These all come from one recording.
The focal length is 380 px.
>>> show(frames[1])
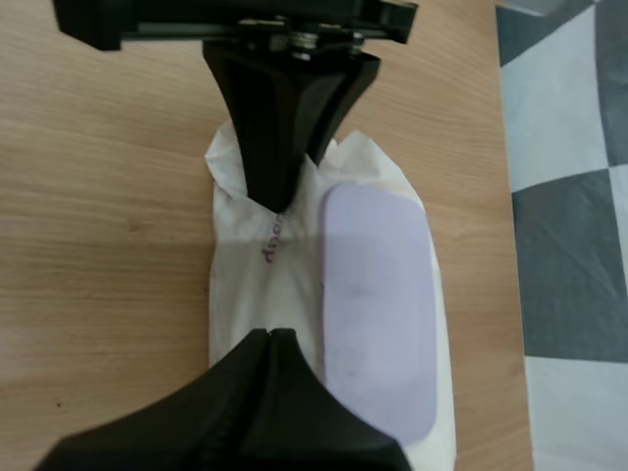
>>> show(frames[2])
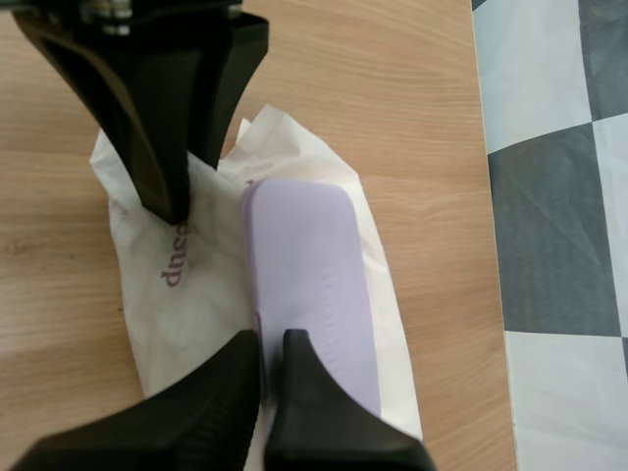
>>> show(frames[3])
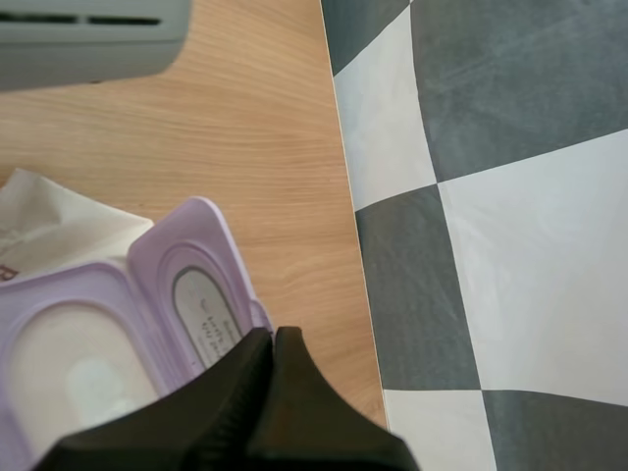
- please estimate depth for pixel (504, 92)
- That's 25.9 centimetres.
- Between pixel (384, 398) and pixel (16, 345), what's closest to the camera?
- Pixel (16, 345) sits closer.
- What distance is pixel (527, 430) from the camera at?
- About 25.2 centimetres from the camera.
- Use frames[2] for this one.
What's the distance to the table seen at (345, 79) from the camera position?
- 26.1 centimetres, roughly.
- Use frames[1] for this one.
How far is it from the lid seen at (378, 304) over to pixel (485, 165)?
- Close to 25.0 centimetres.
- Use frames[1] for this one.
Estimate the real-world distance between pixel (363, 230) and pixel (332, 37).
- roughly 7.6 centimetres
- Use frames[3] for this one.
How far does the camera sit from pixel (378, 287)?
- Its depth is about 29.9 centimetres.
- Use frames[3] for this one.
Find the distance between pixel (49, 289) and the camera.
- It's roughly 15.6 centimetres from the lens.
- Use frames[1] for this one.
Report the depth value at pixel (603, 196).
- Its depth is about 31.2 centimetres.
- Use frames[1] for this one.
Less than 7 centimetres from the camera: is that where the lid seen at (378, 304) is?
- No
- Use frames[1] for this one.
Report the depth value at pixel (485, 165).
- 35.3 centimetres.
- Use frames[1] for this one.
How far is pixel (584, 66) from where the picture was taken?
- 33.5 centimetres.
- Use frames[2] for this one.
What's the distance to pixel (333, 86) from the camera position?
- I'd estimate 25.5 centimetres.
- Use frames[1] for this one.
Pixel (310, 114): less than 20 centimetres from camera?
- Yes
